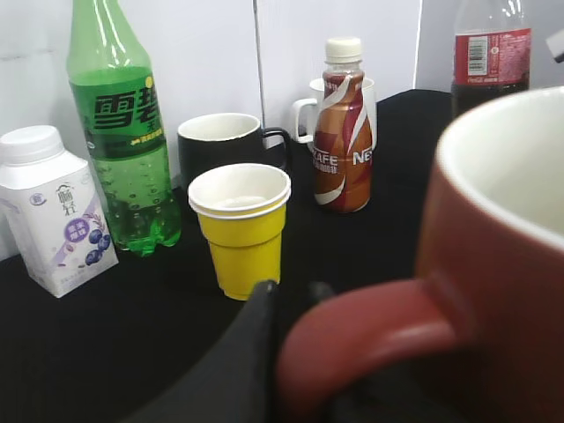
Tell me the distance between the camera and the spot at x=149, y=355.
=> That's 0.282 meters.
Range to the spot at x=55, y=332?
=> Depth: 0.303 meters.
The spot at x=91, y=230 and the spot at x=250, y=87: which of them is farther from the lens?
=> I think the spot at x=250, y=87.
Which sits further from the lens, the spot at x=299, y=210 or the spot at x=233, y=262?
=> The spot at x=299, y=210, I'd say.
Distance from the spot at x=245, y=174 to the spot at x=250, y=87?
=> roughly 0.237 meters
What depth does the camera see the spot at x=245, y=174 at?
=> I'd say 0.343 meters.
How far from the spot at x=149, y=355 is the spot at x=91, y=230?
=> Approximately 0.116 meters.
